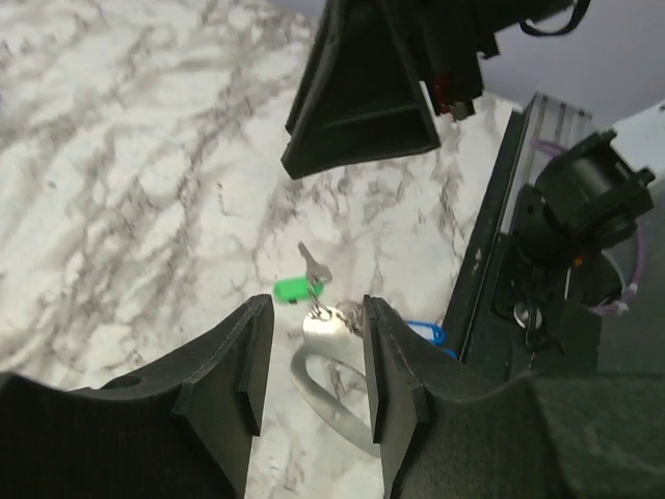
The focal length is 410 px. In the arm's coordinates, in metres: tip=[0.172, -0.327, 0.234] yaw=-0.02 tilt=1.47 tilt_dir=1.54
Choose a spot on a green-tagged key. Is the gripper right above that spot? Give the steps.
Green-tagged key: pixel (289, 290)
Spot straight below the gripper: (288, 428)
Error right in the picture: about -0.006 m
Error up in the picture: about 0.121 m
Picture right, in the arm's axes = (cos(yaw), sin(yaw)) = (cos(-0.02), sin(-0.02)) = (1.000, -0.020)
Picture up, in the arm's axes = (-sin(yaw), cos(yaw)) = (0.020, 1.000)
Move = error right * picture right + error up * picture up = -0.006 * (1.000, -0.020) + 0.121 * (0.020, 1.000) = (-0.004, 0.121) m
Target = tip + move = (0.172, -0.327) + (-0.004, 0.121) = (0.168, -0.206) m
Length of the move = sqrt((-0.004)^2 + 0.121^2) = 0.121 m
Lined up (within 0.02 m)? 0.121 >= 0.02, so no
